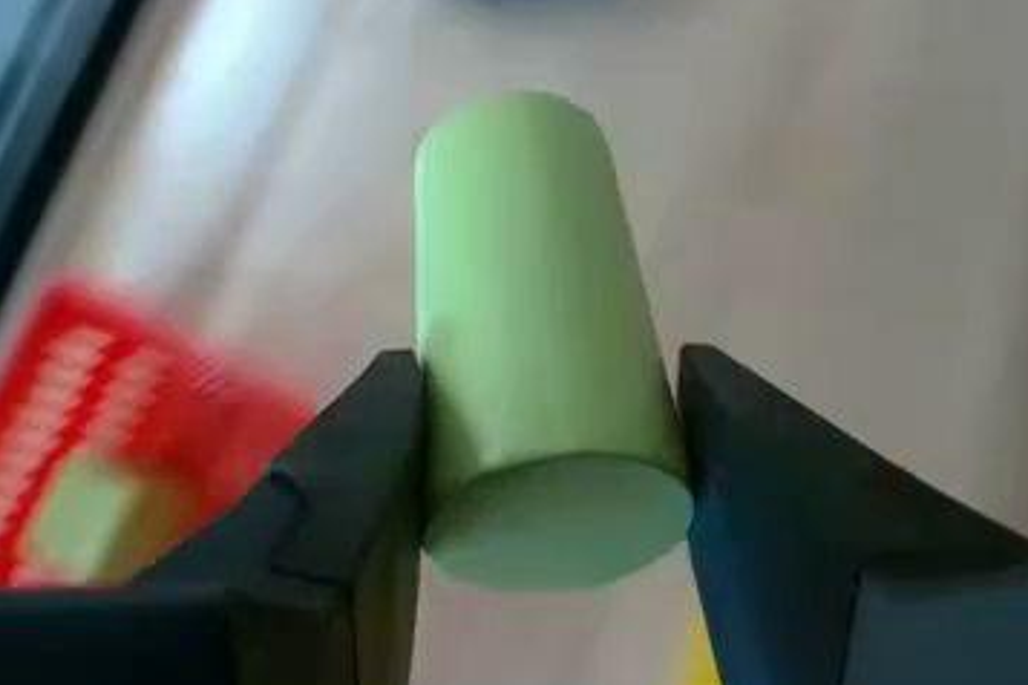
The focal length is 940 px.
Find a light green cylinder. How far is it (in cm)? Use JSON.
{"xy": [560, 499], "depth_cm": 9.4}
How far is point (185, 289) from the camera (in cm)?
32.6
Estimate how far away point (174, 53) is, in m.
0.37
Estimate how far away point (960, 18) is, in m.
0.25
